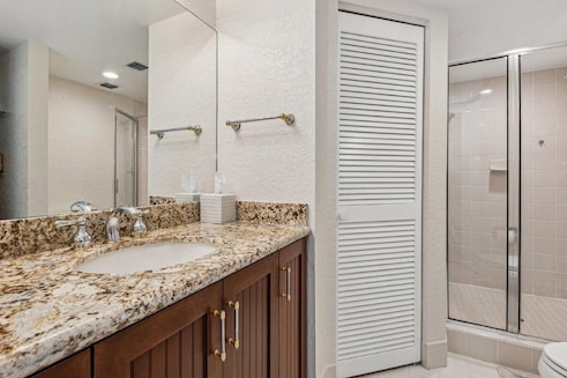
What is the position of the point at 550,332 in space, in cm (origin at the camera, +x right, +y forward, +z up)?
(172, 205, -92)

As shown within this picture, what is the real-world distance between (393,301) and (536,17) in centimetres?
197

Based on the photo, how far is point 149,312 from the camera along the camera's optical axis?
546 mm

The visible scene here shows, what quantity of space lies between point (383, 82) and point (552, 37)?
1.49m

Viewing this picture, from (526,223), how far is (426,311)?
128cm

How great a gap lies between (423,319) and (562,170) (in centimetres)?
167

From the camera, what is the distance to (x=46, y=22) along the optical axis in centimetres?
95

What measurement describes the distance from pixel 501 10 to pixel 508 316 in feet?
6.34

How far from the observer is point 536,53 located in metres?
2.13

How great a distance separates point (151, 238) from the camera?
1.13 meters

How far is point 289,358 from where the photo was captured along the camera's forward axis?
123cm

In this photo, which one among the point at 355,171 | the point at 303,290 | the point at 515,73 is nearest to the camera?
the point at 303,290

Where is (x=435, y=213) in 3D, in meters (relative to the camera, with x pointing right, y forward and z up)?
(0.90, 1.84, -0.14)

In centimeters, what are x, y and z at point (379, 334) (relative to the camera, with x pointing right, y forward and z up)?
(54, 177, -83)

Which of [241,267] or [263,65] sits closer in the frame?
[241,267]

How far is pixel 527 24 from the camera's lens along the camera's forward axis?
2.03m

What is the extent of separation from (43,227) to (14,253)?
0.10m

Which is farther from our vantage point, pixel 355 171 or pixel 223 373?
pixel 355 171

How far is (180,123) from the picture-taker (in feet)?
5.05

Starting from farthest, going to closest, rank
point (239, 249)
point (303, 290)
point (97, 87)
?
point (303, 290)
point (97, 87)
point (239, 249)

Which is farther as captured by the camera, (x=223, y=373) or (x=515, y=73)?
(x=515, y=73)

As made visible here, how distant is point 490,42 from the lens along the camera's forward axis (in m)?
2.27

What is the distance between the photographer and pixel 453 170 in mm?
2346
